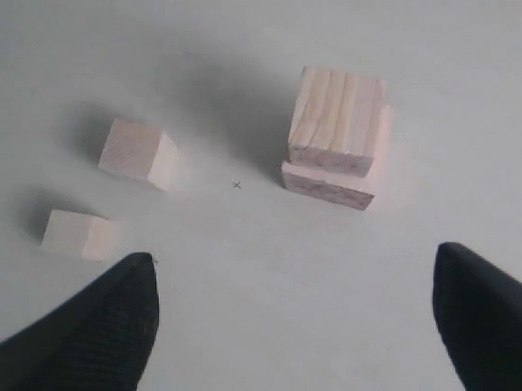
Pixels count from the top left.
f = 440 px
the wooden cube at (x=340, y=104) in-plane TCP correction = 37 mm to the right; 1 mm up.
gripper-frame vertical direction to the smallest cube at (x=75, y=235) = Down.
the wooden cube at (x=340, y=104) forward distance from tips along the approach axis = 199 mm.
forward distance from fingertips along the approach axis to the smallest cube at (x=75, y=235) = 248 mm.
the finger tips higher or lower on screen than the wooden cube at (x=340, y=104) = Lower.
